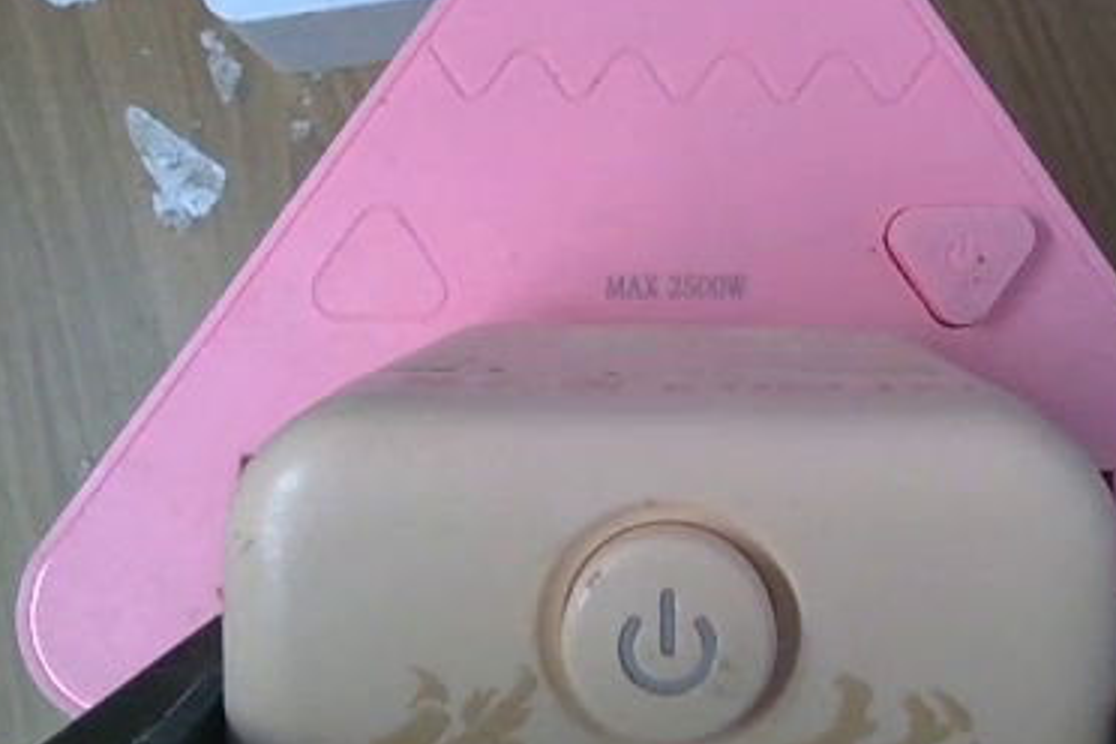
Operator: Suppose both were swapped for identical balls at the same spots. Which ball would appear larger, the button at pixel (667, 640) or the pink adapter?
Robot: the button
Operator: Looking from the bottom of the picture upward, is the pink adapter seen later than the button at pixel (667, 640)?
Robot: yes
